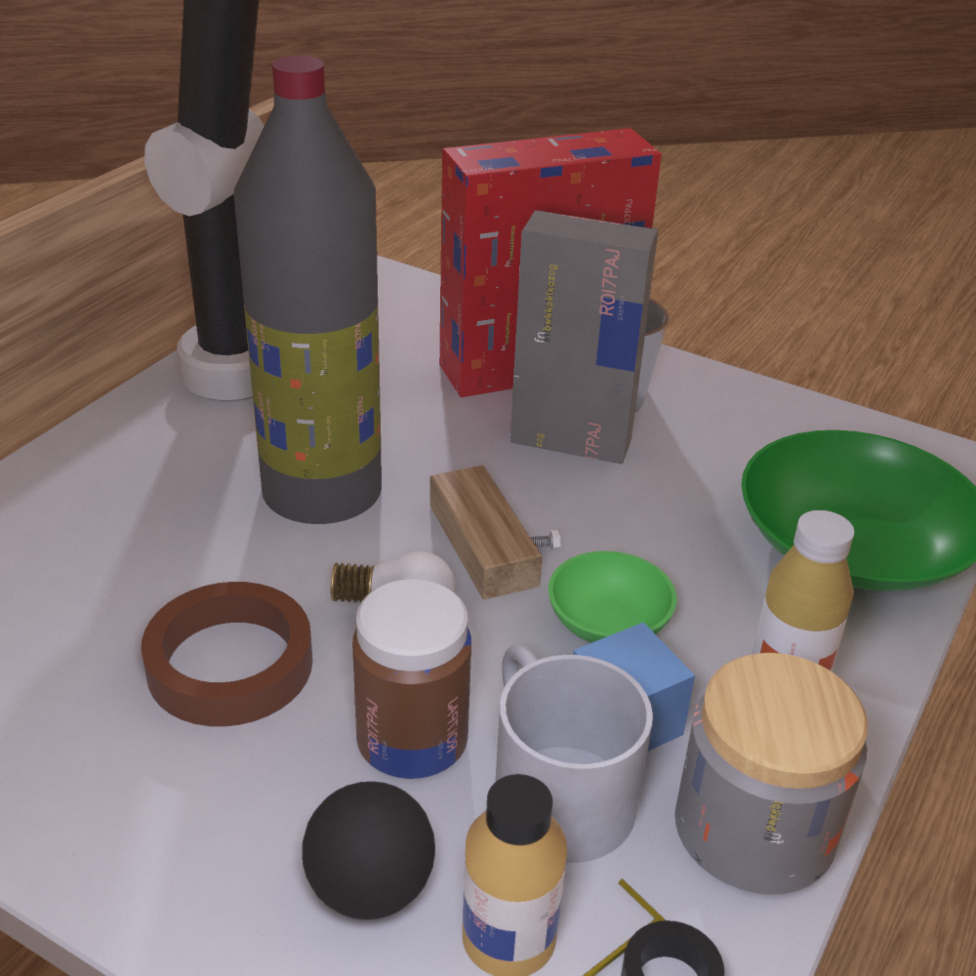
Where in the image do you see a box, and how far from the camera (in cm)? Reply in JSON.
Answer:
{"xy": [580, 334], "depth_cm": 89.5}

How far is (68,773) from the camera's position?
2.283 ft

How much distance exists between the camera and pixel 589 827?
25.33 inches

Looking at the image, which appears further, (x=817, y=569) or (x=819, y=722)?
(x=817, y=569)

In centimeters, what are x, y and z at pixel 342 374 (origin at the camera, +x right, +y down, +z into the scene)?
(-9.6, -7.4, 81.2)

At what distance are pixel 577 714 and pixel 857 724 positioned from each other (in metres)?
0.16

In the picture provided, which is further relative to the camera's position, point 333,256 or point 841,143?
point 841,143

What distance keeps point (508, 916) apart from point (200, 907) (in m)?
0.17

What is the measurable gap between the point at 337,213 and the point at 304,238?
0.03 m

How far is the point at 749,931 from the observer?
631 mm

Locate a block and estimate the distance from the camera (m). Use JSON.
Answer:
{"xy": [485, 532], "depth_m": 0.833}

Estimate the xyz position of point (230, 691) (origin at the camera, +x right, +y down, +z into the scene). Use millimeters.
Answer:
(-149, 118, 717)

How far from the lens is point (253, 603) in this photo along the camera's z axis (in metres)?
0.79

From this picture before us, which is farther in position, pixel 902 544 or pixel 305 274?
pixel 902 544

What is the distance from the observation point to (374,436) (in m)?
0.87

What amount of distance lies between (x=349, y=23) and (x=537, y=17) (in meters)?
0.46

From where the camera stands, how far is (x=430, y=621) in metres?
0.66

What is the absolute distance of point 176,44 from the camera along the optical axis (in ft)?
9.43

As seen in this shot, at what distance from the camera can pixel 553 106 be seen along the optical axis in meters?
3.18
